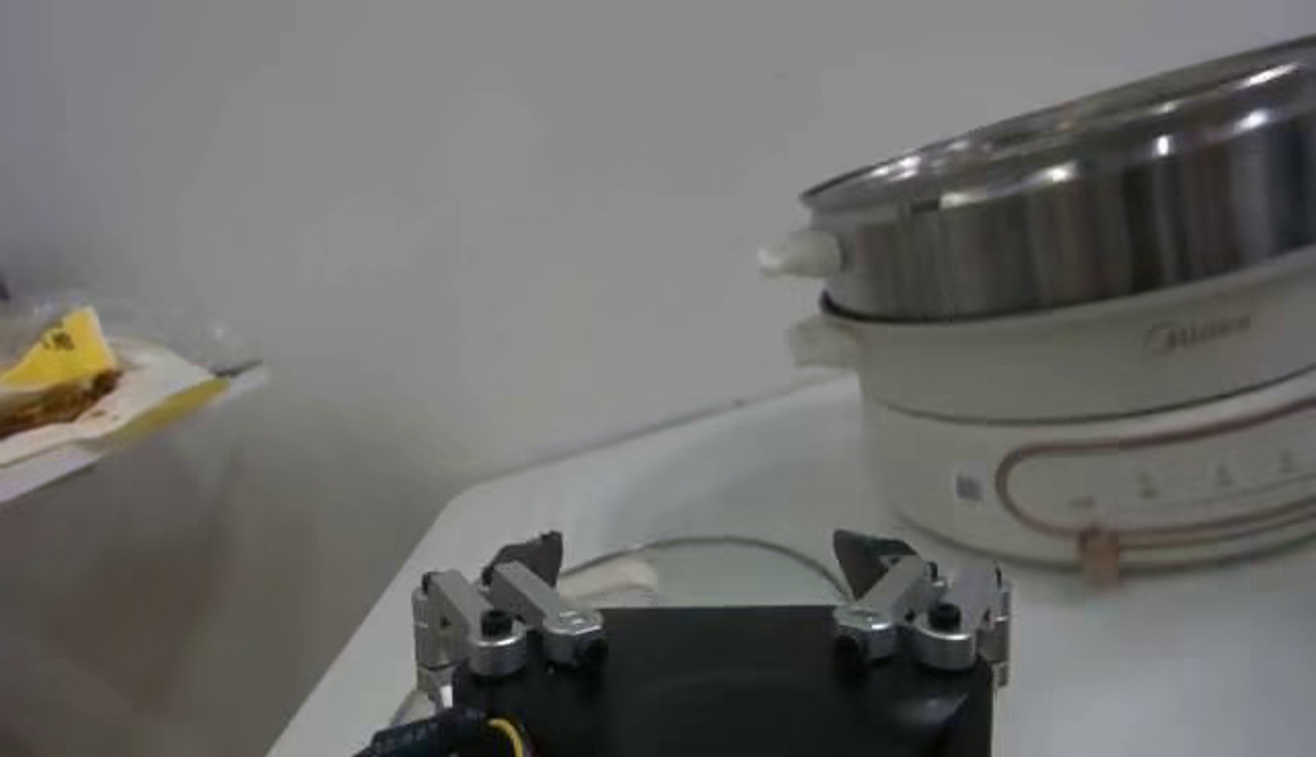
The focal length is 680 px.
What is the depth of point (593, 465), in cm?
72.9
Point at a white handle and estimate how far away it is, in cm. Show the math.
Position in the image: (807, 254)
Edge pixels: (759, 253), (839, 253)
Span in pixels = 839 - 759 = 80 px
True span ≈ 4.9 cm
Distance = focal length * true span / span in pixels = 680 * 4.9 / 80 = 41.7 cm
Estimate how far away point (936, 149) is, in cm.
52.9
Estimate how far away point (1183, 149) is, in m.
0.27
